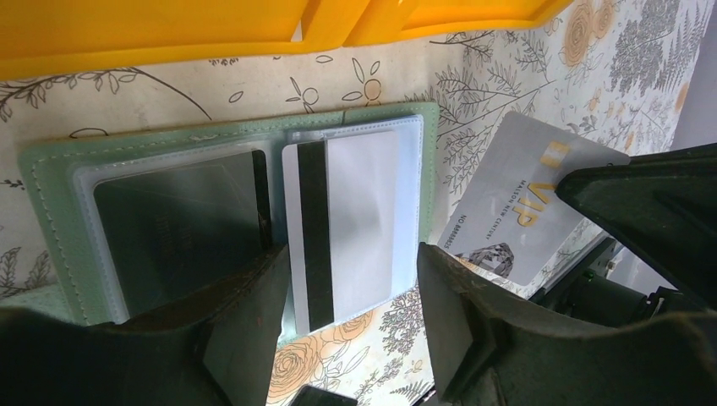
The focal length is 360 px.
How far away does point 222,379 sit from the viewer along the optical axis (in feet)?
0.248

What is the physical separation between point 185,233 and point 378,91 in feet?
0.321

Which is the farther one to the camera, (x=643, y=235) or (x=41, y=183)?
(x=643, y=235)

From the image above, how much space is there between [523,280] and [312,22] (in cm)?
16.9

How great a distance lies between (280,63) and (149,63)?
0.057 metres

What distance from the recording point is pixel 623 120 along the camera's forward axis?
376 millimetres

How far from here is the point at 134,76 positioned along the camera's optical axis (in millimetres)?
104

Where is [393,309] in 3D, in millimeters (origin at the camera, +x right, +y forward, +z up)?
(20, 218, -61)

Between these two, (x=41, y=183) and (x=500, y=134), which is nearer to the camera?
(x=41, y=183)

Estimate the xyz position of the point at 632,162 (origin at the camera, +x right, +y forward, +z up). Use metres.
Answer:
(0.113, 0.149, 0.018)

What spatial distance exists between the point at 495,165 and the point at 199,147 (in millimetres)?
125

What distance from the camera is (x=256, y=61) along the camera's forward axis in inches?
4.88

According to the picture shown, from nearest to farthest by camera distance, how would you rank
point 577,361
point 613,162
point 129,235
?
1. point 577,361
2. point 129,235
3. point 613,162

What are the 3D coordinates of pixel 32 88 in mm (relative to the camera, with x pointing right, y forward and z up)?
(-83, 91, 30)

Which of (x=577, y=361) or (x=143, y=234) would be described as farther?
(x=143, y=234)

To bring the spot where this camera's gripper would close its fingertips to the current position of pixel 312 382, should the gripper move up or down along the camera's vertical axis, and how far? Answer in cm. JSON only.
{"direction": "down", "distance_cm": 7.4}

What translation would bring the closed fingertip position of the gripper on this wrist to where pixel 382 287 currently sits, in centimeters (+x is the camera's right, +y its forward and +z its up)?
(1.4, 3.7, -2.2)

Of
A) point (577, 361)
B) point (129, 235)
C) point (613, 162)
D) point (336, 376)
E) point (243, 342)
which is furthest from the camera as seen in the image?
point (336, 376)

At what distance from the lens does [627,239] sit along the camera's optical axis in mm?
156

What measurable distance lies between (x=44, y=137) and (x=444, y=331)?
122mm

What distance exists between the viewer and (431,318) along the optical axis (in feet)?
0.398

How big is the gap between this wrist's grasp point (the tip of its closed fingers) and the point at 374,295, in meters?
0.044

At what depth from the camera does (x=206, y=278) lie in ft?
0.429

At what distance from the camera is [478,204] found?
0.181 meters

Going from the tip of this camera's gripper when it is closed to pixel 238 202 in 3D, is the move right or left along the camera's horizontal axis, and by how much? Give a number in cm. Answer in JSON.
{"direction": "left", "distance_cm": 4.2}

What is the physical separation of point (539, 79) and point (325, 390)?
239 mm

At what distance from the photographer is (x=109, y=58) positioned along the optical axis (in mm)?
73
